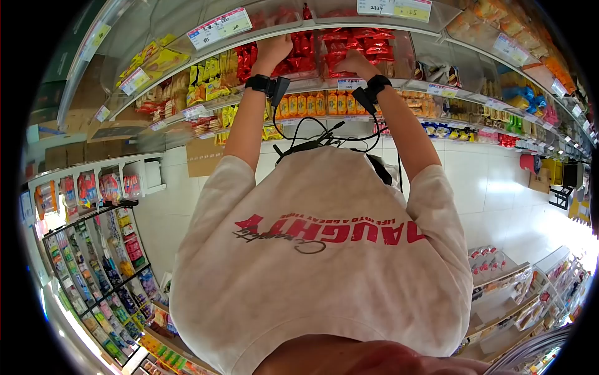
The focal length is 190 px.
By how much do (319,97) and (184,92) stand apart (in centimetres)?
54.6

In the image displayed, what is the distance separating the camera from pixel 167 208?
5.540 feet

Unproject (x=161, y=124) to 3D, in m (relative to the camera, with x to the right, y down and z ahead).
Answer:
(-0.616, -0.275, 0.562)

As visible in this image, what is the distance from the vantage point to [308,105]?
74.1 centimetres

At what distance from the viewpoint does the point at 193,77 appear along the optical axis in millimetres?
511

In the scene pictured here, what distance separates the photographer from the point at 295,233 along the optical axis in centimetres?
25.4

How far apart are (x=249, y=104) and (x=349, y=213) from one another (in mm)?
281

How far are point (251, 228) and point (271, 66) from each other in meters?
0.33

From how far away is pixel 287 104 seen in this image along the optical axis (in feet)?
2.45

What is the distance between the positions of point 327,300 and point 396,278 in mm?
85

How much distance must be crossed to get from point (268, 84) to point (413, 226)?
38.4cm

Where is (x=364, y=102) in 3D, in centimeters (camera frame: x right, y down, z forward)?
(11.4, -20.1, 38.6)

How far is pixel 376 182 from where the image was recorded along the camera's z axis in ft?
1.22

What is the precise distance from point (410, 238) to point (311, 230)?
0.464 feet

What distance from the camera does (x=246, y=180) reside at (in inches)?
12.48

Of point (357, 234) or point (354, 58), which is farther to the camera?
point (354, 58)

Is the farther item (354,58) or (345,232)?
(354,58)

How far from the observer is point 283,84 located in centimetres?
36.8

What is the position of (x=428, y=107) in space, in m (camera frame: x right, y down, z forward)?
(0.504, -0.366, 0.665)

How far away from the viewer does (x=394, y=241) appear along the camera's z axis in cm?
24.7
